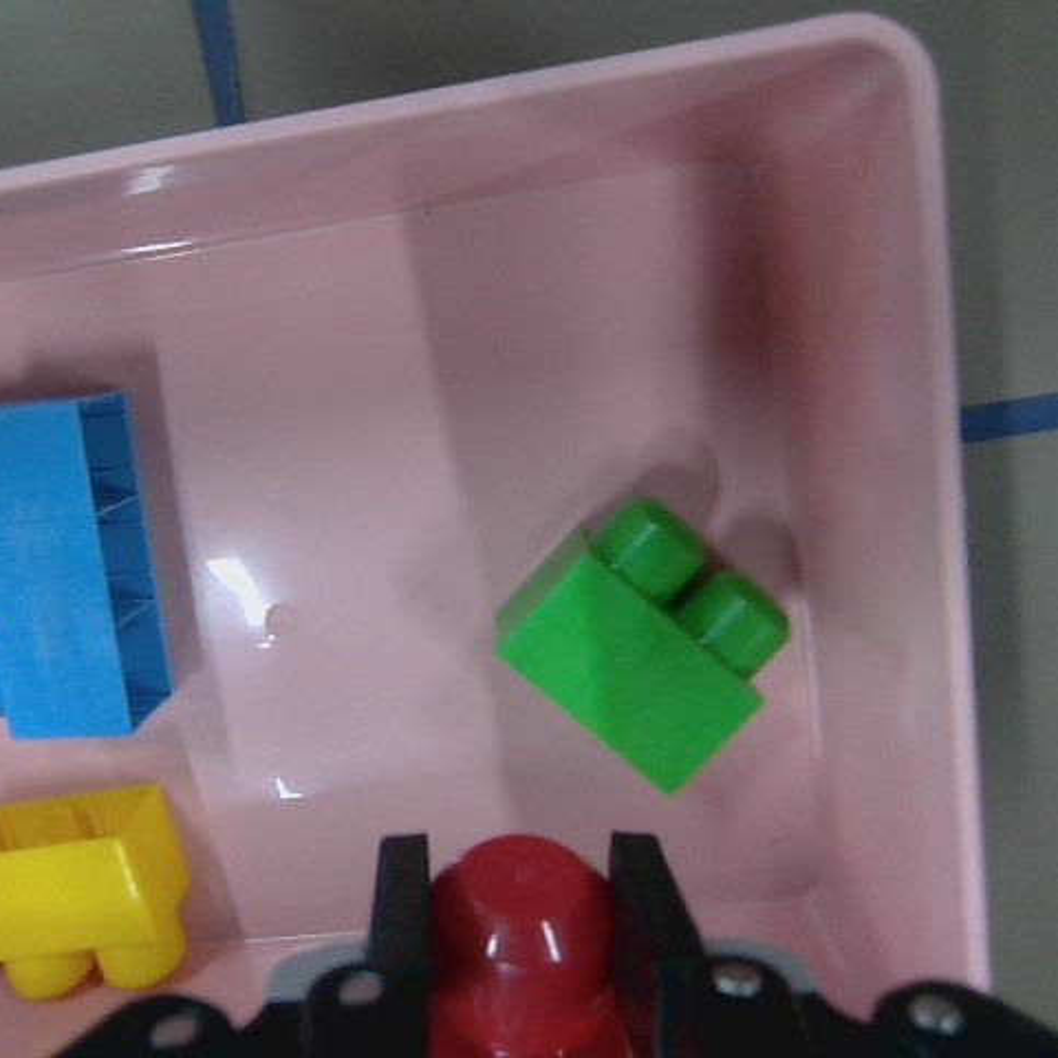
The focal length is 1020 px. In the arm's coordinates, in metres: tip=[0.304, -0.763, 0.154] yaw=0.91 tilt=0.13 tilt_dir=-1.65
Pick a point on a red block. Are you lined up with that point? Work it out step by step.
Red block: pixel (525, 951)
Going straight down, the gripper lands at: (521, 905)
Gap right in the picture ~ 0.002 m
Gap up in the picture ~ 0.008 m (as if seen from straight overhead; perspective puts the point's pixel below the landing spot)
Picture right, in the arm's axes = (cos(yaw), sin(yaw)) = (cos(0.91), sin(0.91)) = (0.614, 0.790)
Picture up, in the arm's axes = (-sin(yaw), cos(yaw)) = (-0.790, 0.614)
Move = gap right * picture right + gap up * picture up = 0.002 * (0.614, 0.790) + 0.008 * (-0.790, 0.614) = (-0.005, 0.006) m
Target = tip + move = (0.304, -0.763) + (-0.005, 0.006) = (0.299, -0.757) m
Distance to move = sqrt((-0.005)**2 + 0.006**2) = 0.008 m
Lined up (within 0.02 m)? 0.008 < 0.02, so yes
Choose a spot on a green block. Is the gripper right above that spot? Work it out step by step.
Green block: pixel (638, 649)
Going straight down, the gripper lands at: (521, 905)
Gap right in the picture ~ 0.026 m
Gap up in the picture ~ 0.009 m
Picture right, in the arm's axes = (cos(yaw), sin(yaw)) = (cos(0.91), sin(0.91)) = (0.614, 0.790)
Picture up, in the arm's axes = (-sin(yaw), cos(yaw)) = (-0.790, 0.614)
Move = gap right * picture right + gap up * picture up = 0.026 * (0.614, 0.790) + 0.009 * (-0.790, 0.614) = (0.009, 0.026) m
Target = tip + move = (0.304, -0.763) + (0.009, 0.026) = (0.313, -0.737) m
Distance to move = sqrt(0.009**2 + 0.026**2) = 0.028 m
Lined up (within 0.02 m)? 0.028 >= 0.02, so no
